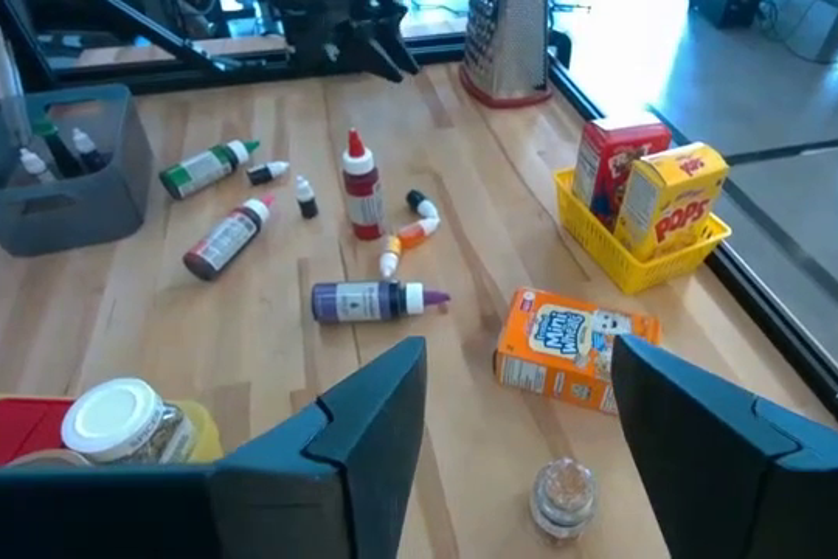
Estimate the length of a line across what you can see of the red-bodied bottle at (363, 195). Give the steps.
True size ≈ 11.5 cm
Endpoints: (355, 130), (369, 240)
Size in pixels = √((369 − 355)² + (240 − 130)²) = 111 px
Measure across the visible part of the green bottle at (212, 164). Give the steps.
True size ≈ 12.1 cm
Endpoints: (167, 187), (259, 141)
Size in pixels = √((259 − 167)² + (187 − 141)²) = 103 px
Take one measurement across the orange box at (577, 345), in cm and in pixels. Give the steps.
True size ≈ 8.1 cm
Endpoints: (564, 399), (589, 303)
Size in pixels = √((589 − 564)² + (399 − 303)²) = 99 px
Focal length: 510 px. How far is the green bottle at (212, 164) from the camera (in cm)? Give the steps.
Distance = focal length × true size / size in pixels = 510 × 12.1 / 103 = 59.9 cm
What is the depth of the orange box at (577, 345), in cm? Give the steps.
Distance = focal length × true size / size in pixels = 510 × 8.1 / 99 = 41.7 cm
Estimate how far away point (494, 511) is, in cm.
34.7
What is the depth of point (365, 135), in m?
0.68
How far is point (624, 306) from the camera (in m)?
0.48
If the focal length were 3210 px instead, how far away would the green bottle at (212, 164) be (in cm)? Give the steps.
Distance = focal length × true size / size in pixels = 3210 × 12.1 / 103 = 377.1 cm
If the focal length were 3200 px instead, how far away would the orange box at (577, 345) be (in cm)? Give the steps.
Distance = focal length × true size / size in pixels = 3200 × 8.1 / 99 = 261.8 cm
